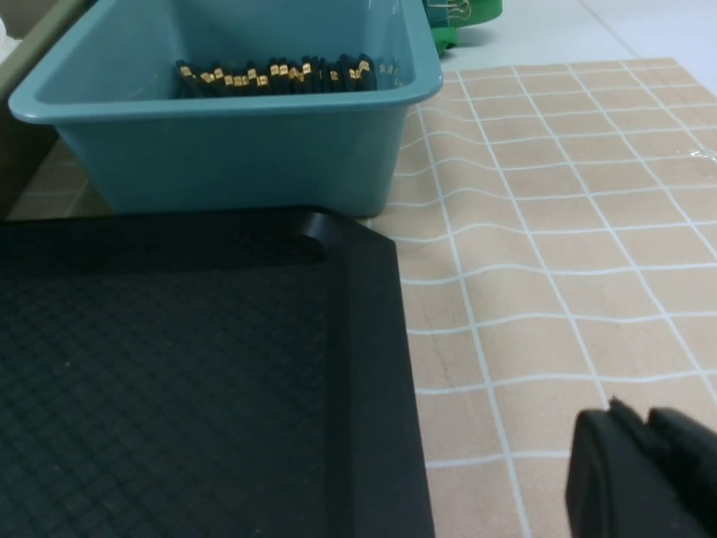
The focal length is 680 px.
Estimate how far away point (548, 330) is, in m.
0.322
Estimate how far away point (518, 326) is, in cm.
32.6
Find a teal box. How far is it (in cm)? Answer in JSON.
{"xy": [231, 157], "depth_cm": 37.3}
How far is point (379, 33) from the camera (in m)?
0.532
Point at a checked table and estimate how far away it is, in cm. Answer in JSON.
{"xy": [597, 261], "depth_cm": 36.0}
